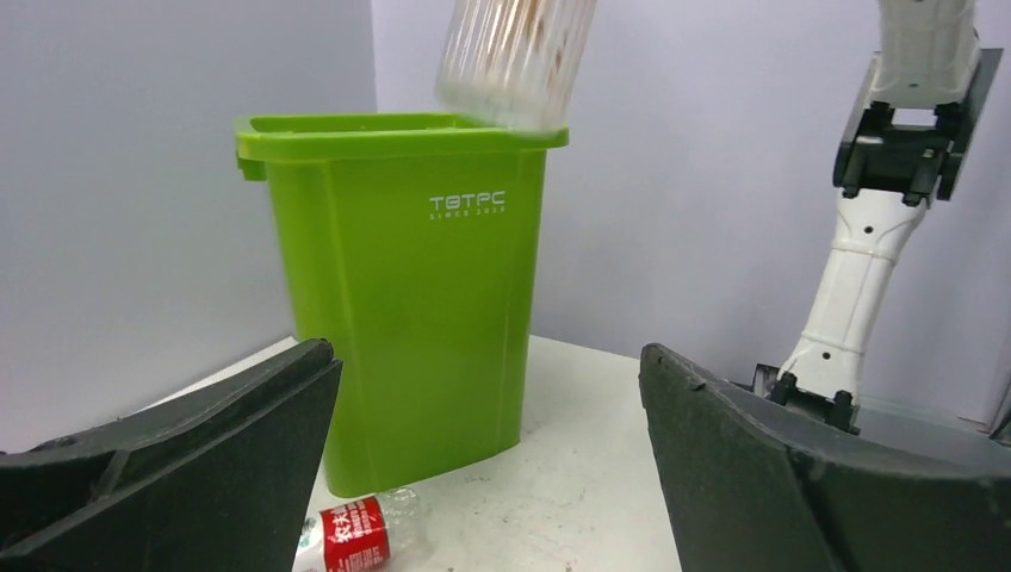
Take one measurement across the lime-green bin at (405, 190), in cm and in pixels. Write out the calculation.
Physical size ≈ 46.5 cm
Edge pixels: (400, 113), (407, 483)
Size in the image = √((407 − 400)² + (483 − 113)²) = 370 px
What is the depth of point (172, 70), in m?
0.652
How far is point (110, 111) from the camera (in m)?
0.602
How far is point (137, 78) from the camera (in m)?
0.620
